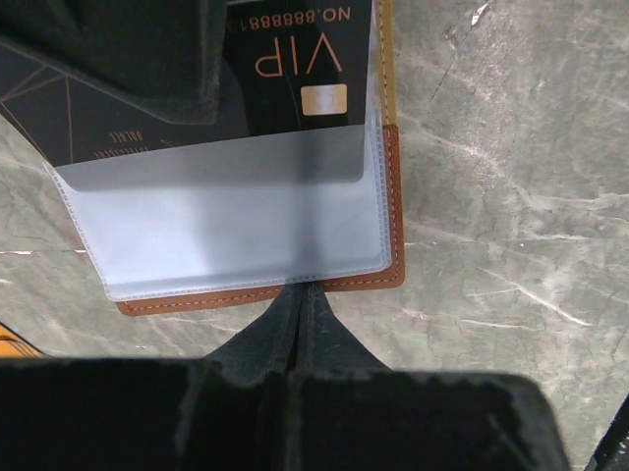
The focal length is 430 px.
Question: Find the real distance, not the image one, between the spot at pixel (x=526, y=320) and the spot at pixel (x=527, y=228). Roughly is fine. Say it as you would aloud.
Answer: Four centimetres.

Question: I want to know how far the spot at pixel (x=210, y=228) is from the camera. Roughly is fine. Say it as you would aloud.
Answer: Thirteen centimetres.

Question: The spot at pixel (x=270, y=43) or the spot at pixel (x=596, y=223): which one is farther away from the camera?
Answer: The spot at pixel (x=596, y=223).

